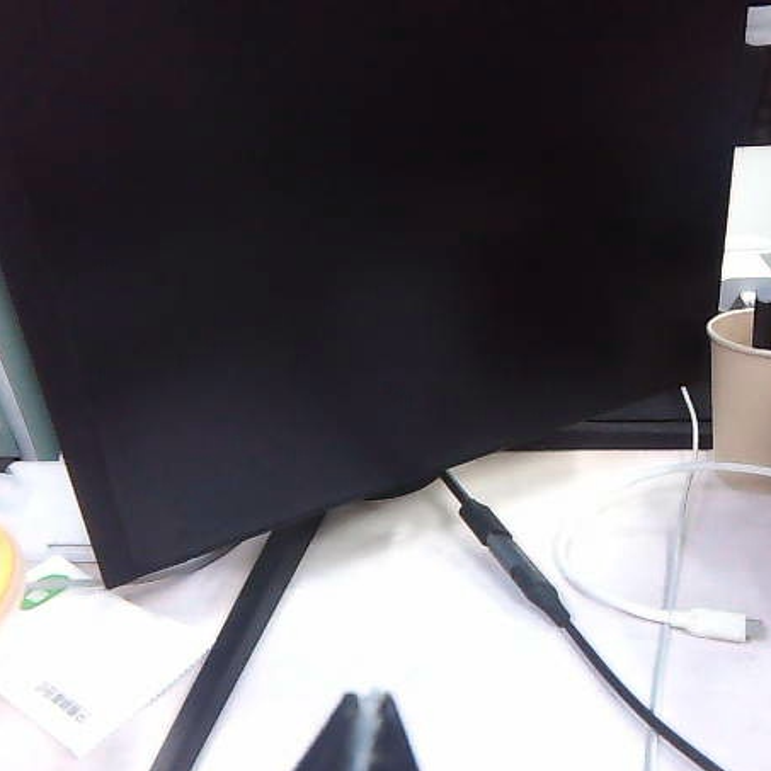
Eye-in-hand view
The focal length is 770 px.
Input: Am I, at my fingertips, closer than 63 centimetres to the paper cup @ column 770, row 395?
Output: yes
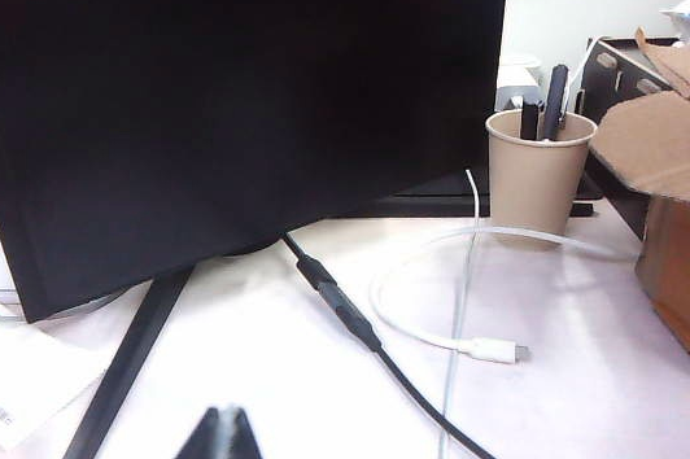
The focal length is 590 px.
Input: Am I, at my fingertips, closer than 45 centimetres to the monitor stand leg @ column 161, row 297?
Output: yes
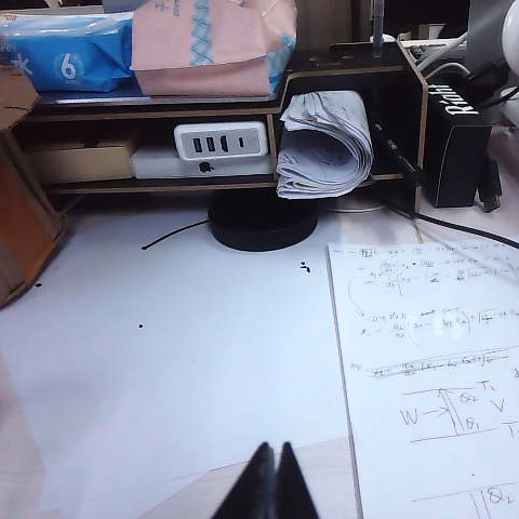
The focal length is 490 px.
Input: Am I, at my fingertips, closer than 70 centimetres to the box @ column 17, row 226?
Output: yes
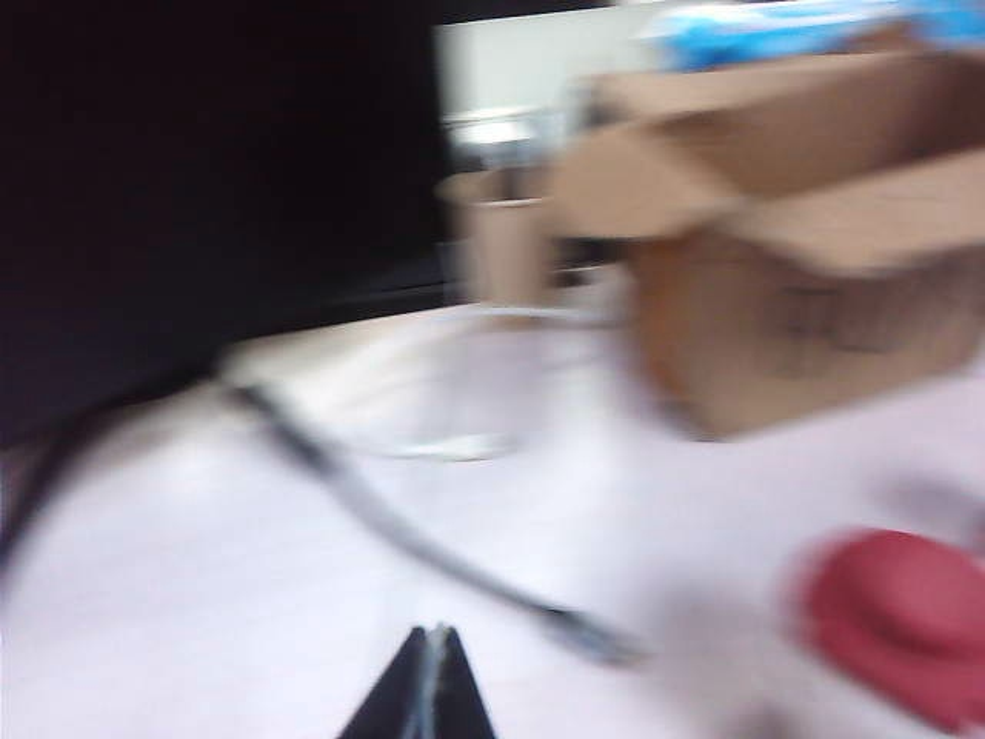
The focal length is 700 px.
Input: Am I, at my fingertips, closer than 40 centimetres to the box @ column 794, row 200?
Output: yes
